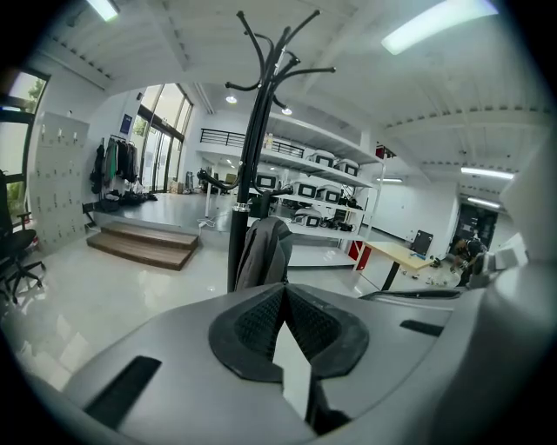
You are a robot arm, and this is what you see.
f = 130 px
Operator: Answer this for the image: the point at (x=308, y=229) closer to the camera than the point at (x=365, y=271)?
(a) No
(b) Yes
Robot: (b) Yes
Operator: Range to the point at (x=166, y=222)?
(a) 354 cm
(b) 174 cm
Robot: (b) 174 cm
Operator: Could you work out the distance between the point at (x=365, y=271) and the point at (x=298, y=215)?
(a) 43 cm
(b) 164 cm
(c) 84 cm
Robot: (b) 164 cm
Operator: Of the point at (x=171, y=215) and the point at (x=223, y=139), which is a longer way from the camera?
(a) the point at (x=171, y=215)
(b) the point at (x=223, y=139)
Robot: (b) the point at (x=223, y=139)
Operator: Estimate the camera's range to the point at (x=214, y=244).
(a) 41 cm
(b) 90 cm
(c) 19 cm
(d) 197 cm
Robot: (d) 197 cm
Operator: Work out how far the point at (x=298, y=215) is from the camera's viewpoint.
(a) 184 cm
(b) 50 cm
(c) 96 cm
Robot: (a) 184 cm
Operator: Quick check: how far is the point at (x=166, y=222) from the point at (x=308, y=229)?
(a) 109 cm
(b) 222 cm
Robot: (b) 222 cm
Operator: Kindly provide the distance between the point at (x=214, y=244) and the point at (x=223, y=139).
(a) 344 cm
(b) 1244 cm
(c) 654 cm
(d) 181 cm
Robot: (c) 654 cm
